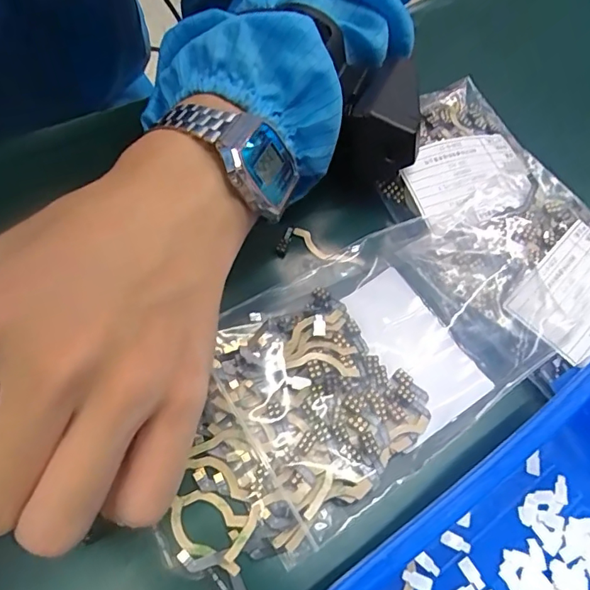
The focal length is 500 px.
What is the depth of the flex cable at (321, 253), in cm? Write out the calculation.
Edges: (276, 251), (363, 261)
Real span ≈ 4.2 cm
Apparent span = √((363 − 276)² + (261 − 251)²) = 88 px
Depth = focal length × real span / apparent span = 500 × 4.2 / 88 = 23.9 cm
